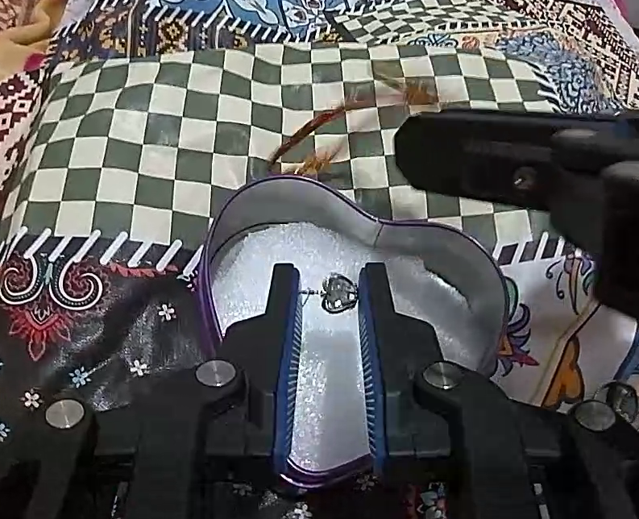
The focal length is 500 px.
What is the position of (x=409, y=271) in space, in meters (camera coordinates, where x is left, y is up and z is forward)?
(-0.032, -0.005, 0.174)

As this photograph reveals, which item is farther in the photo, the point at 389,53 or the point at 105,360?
the point at 389,53

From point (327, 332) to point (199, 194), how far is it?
0.261ft

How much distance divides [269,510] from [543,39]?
1.058 ft

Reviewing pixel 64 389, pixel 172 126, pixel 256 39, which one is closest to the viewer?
pixel 64 389

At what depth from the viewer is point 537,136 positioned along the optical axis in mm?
86

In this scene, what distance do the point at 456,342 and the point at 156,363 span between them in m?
0.099

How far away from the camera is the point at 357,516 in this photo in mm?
142

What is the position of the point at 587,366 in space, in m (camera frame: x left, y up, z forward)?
(-0.110, -0.050, 0.184)

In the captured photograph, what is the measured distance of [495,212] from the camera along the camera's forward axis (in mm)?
200

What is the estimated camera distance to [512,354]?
0.187 m

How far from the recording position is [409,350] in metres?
0.093

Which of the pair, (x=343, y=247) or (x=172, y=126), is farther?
(x=172, y=126)

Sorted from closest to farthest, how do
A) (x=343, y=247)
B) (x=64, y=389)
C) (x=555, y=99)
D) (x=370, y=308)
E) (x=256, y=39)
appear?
(x=370, y=308) → (x=64, y=389) → (x=343, y=247) → (x=555, y=99) → (x=256, y=39)

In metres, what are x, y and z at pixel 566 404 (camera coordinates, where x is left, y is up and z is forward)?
(-0.093, -0.061, 0.170)

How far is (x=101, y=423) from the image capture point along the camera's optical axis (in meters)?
0.073

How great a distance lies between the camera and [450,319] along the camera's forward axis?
0.167m

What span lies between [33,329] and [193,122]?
0.106 meters

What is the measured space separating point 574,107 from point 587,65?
90 millimetres

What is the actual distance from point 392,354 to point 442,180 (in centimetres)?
4.0

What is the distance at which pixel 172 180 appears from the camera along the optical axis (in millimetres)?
187

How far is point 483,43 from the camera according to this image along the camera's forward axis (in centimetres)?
31.2

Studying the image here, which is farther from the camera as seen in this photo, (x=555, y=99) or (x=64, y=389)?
(x=555, y=99)
